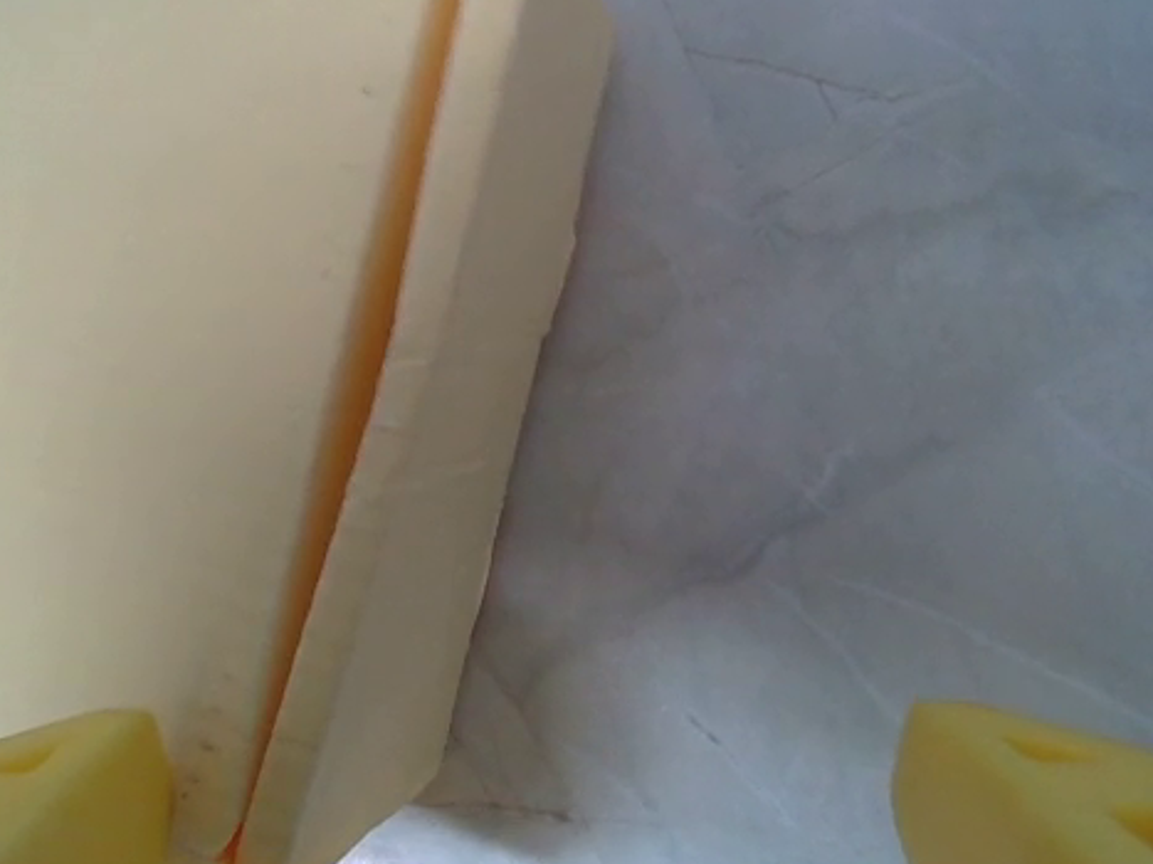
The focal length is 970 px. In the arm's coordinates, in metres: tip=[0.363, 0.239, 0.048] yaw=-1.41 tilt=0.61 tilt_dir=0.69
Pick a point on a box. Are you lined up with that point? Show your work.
Box: pixel (55, 218)
Going straight down, the gripper lands at: (617, 673)
Error right in the picture ≈ -0.051 m
Error up in the picture ≈ 0.056 m
Picture right, in the arm's axes = (cos(yaw), sin(yaw)) = (cos(-1.41), sin(-1.41)) = (0.160, -0.987)
Picture up, in the arm's axes = (-sin(yaw), cos(yaw)) = (0.987, 0.160)
Move = error right × picture right + error up × picture up = -0.051 × (0.160, -0.987) + 0.056 × (0.987, 0.160) = (0.047, 0.059) m
Goal = tip + move = (0.363, 0.239) + (0.047, 0.059) = (0.410, 0.298) m
Length of the move = √(0.047² + 0.059²) = 0.075 m
Lined up (within 0.02 m)? 0.075 ≥ 0.02, so no
